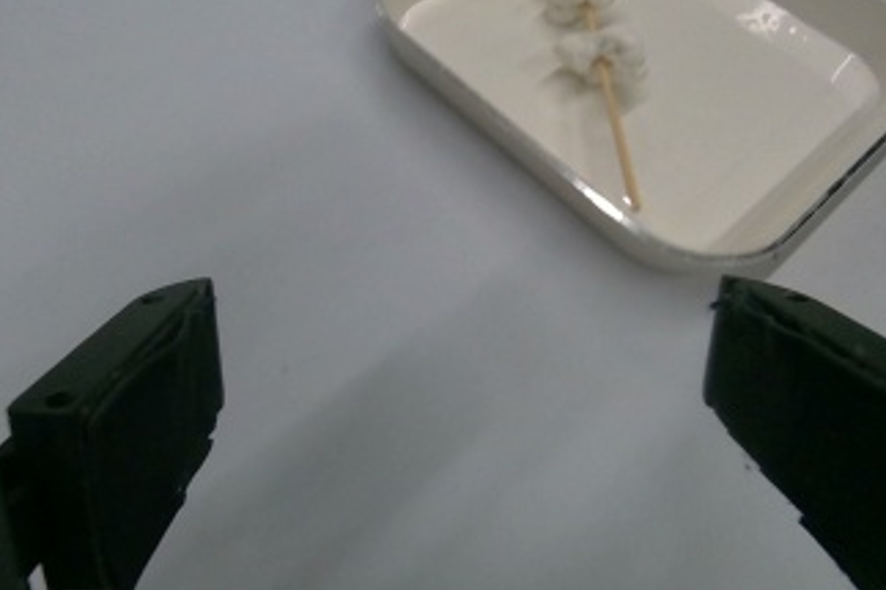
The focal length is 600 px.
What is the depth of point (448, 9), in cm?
21.2
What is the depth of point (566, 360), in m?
0.149
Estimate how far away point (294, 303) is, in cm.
15.3
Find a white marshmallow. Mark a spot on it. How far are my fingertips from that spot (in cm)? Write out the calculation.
Where the fingertips would meet: pixel (454, 306), depth ≈ 11.2 cm
White marshmallow: pixel (607, 45), depth ≈ 20.7 cm
Ahead = object depth - fingertip depth = 20.7 - 11.2 = 9.5 cm
Right of the fingertips ≈ 6.3 cm
Down from the fingertips ≈ -8.6 cm
Total distance = √(ahead² + right² + down²) = √(9.5² + 6.3² + (-8.6)²) = 14.3 cm
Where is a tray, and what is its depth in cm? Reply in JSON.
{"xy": [799, 67], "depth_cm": 20.9}
